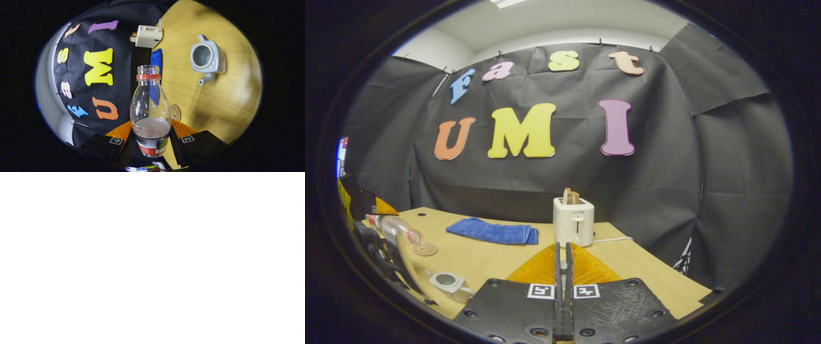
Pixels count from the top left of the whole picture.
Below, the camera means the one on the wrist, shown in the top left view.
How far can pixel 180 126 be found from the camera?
3.68 inches

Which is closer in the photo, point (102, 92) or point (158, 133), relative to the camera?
point (158, 133)

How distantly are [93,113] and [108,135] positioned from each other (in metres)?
0.89

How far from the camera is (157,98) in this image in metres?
0.09

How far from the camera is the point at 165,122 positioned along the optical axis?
8.5cm

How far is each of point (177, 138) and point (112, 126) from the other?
902mm

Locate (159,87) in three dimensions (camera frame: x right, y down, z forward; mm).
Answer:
(9, 1, 92)

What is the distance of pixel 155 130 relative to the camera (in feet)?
0.26

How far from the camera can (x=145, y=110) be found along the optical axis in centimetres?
8.3

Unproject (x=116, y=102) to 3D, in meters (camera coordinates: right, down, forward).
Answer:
(-0.328, 0.161, 0.632)

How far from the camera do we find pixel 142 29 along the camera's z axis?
0.30 m

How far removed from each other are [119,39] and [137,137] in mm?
659

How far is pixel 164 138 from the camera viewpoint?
8.0 centimetres

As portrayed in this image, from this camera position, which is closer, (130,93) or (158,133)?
(158,133)

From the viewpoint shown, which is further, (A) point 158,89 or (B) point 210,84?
(B) point 210,84

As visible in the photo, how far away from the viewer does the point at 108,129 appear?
670 millimetres

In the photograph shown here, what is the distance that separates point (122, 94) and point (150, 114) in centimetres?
59.4
